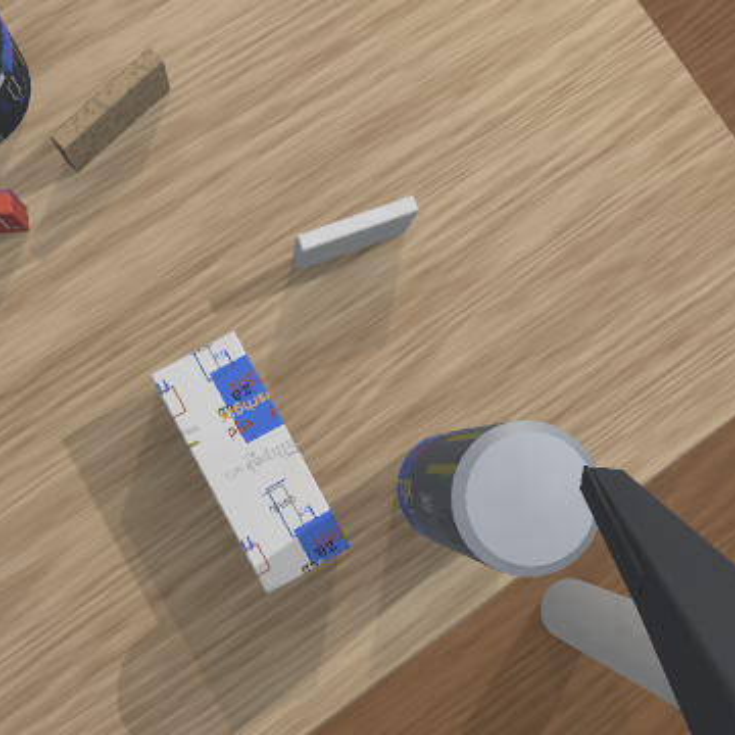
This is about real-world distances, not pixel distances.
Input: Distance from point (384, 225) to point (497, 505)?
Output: About 0.157 m
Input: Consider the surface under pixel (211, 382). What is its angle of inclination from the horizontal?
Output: About 0 deg
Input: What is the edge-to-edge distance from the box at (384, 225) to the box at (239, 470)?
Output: About 0.046 m
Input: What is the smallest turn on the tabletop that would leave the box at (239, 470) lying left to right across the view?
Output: About 61 deg
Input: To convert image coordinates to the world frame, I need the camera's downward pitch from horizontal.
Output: About 81 deg
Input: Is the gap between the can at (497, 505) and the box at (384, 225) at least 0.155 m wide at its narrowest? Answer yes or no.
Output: No
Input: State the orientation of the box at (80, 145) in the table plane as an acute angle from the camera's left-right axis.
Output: About 45 deg
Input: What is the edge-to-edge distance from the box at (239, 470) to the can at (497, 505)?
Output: About 0.031 m
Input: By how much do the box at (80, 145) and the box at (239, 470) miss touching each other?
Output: About 0.107 m
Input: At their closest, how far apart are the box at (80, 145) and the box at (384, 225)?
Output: About 0.099 m
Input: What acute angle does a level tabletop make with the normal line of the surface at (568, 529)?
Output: About 90 deg
